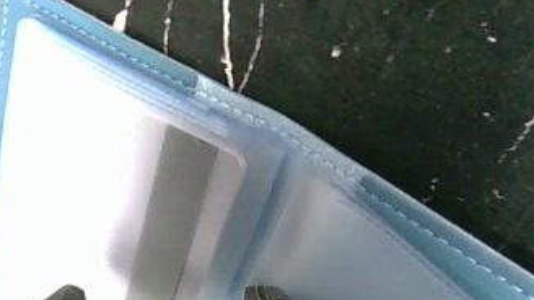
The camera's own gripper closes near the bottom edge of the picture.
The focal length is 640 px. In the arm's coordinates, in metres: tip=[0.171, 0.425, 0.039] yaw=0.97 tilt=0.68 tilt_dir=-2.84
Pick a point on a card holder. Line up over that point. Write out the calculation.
Card holder: at (137, 185)
Spot straight below the gripper: (184, 278)
Offset right in the image: about -0.013 m
Offset up in the image: about 0.023 m
Image right, in the arm's axes = (cos(yaw), sin(yaw)) = (cos(0.97), sin(0.97)) = (0.565, 0.825)
Image up, in the arm's axes = (-sin(yaw), cos(yaw)) = (-0.825, 0.565)
Move = offset right * image right + offset up * image up = -0.013 * (0.565, 0.825) + 0.023 * (-0.825, 0.565) = (-0.026, 0.002) m
Goal = tip + move = (0.171, 0.425) + (-0.026, 0.002) = (0.145, 0.427) m
Length of the move = sqrt((-0.026)^2 + 0.002^2) = 0.026 m
Already lined up (within 0.02 m)? 0.026 >= 0.02, so no
